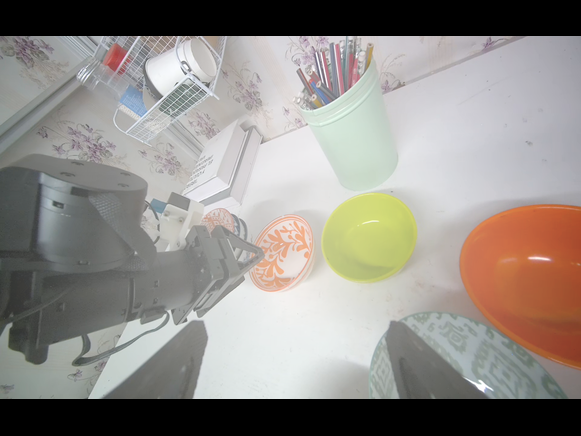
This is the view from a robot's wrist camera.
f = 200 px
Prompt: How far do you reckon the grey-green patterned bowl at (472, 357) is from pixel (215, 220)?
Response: Around 39.0 cm.

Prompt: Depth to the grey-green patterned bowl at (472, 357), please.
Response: Around 17.1 cm.

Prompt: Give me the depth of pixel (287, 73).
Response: Around 51.0 cm.

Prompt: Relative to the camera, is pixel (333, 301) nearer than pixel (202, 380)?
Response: Yes.

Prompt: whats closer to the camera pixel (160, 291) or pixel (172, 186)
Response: Pixel (160, 291).

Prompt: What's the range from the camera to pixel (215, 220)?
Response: Around 39.7 cm.

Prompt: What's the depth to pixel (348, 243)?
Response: Around 29.1 cm.

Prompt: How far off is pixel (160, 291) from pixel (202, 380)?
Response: Around 23.2 cm.

